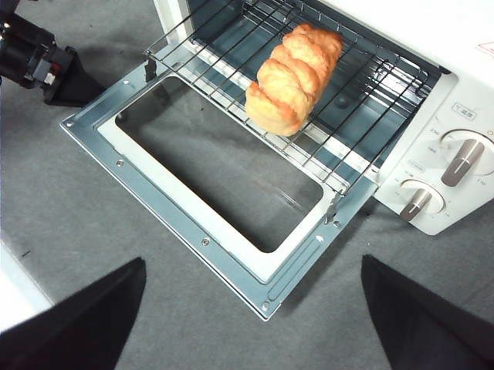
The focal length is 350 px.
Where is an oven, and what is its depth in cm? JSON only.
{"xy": [258, 200], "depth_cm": 37.8}
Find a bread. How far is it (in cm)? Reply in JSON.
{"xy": [294, 76], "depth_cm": 29.1}
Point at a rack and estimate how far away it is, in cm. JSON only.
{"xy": [217, 49], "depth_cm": 42.8}
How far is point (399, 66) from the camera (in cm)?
40.4
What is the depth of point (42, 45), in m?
0.343
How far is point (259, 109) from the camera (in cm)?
29.4
